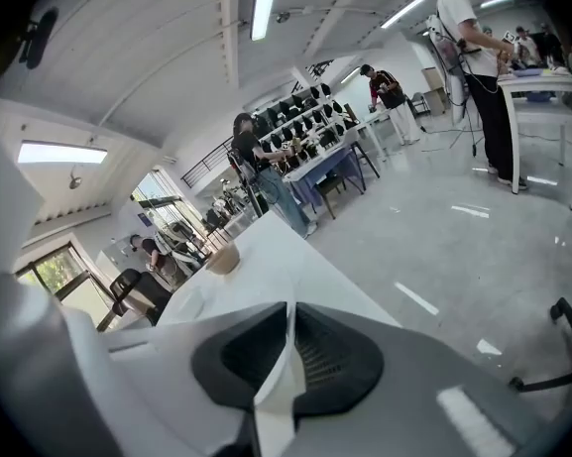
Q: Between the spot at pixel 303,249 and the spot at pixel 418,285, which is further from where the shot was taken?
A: The spot at pixel 418,285.
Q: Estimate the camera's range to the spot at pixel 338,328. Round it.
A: Approximately 3 inches.
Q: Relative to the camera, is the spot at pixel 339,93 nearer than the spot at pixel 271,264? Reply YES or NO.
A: NO.
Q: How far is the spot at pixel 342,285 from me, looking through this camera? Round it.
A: Approximately 6 inches.
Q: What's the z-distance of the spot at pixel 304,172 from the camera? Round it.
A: Approximately 63 inches.
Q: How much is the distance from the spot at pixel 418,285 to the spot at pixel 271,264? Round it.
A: Approximately 36 inches.
